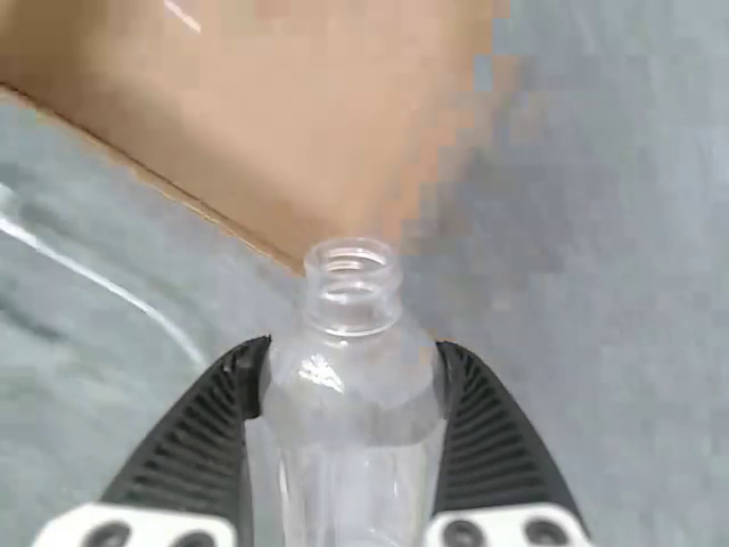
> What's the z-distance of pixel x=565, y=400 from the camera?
270 mm
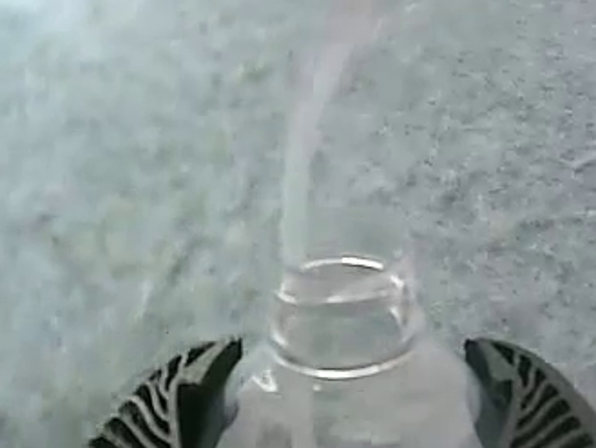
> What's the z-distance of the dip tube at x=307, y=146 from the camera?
284 mm
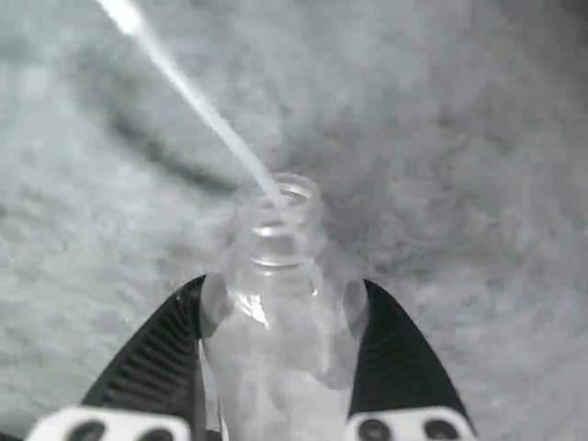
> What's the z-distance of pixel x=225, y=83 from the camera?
101 mm
